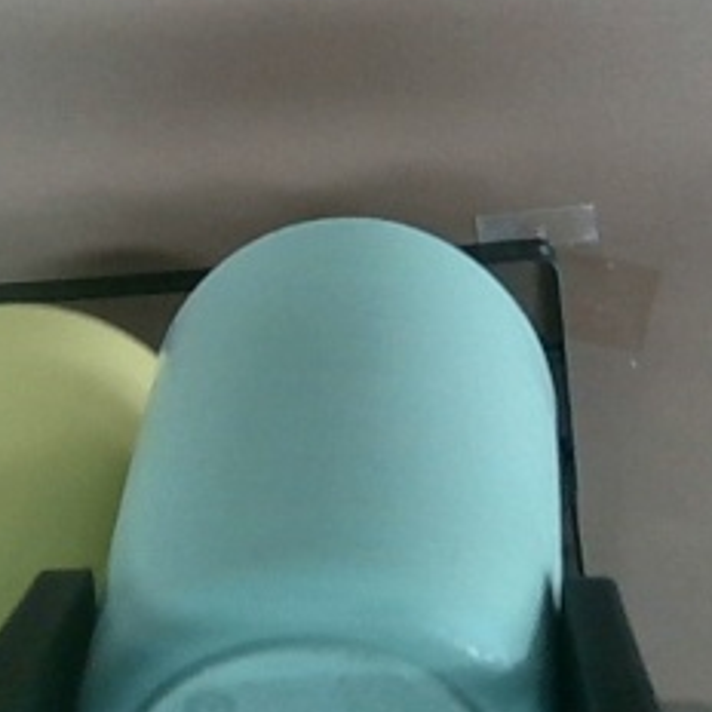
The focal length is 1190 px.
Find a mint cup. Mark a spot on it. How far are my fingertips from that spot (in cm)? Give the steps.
Where the fingertips would meet: pixel (334, 633), depth ≈ 16.4 cm
Mint cup: pixel (326, 538), depth ≈ 13.4 cm
Forward = object depth - fingertip depth = 13.4 - 16.4 = -3.0 cm
Right of the fingertips ≈ 0.1 cm
Down from the fingertips ≈ -2.2 cm
Total distance = √(forward² + right² + down²) = √((-3.0)² + 0.1² + (-2.2)²) = 3.7 cm
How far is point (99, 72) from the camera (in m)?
0.297
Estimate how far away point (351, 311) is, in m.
0.177
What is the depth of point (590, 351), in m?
0.312
